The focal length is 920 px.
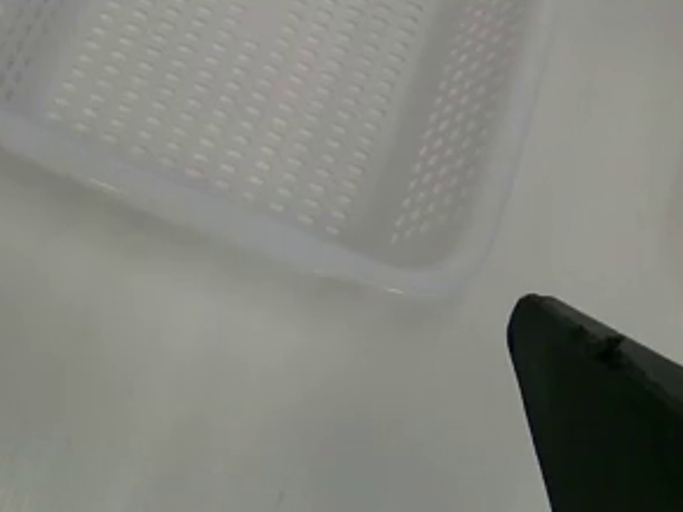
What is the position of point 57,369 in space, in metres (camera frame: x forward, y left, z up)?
(0.429, 0.135, -0.054)

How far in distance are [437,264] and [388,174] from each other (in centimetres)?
12.1

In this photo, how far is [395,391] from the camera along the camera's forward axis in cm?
46.8

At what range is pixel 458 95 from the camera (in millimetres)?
463

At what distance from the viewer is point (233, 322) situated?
1.501 ft

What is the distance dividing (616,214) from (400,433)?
0.18 m

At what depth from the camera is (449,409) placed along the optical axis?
47.2 cm

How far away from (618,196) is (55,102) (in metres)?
0.32

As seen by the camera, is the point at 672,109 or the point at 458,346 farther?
the point at 672,109

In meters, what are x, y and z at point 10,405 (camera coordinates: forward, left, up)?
(0.419, 0.155, -0.069)

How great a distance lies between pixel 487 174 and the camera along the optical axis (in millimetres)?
401

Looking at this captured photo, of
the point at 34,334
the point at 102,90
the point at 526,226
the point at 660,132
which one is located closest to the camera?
the point at 34,334

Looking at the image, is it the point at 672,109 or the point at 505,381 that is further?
the point at 672,109

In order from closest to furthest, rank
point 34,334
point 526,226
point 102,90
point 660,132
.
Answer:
point 34,334, point 102,90, point 526,226, point 660,132

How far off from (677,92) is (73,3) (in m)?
0.36

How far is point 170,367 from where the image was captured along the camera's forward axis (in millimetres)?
443

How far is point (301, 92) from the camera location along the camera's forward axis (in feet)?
1.65

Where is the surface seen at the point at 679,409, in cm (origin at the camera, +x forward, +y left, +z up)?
(10.0, -3.5, -1.6)

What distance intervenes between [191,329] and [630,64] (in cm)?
31.6

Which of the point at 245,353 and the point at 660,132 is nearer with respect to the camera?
the point at 245,353

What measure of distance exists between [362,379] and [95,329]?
0.14 m

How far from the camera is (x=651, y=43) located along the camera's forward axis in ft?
1.89

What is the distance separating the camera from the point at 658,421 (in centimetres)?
10.3
